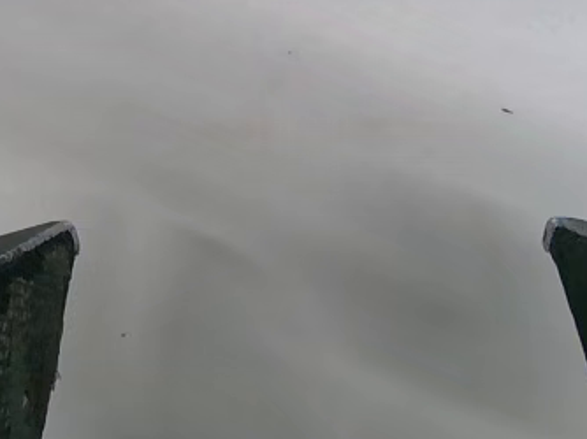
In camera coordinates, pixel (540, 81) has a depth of 17.6 cm.
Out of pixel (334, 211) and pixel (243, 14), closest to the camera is pixel (334, 211).
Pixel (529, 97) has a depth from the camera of 17.3 cm.
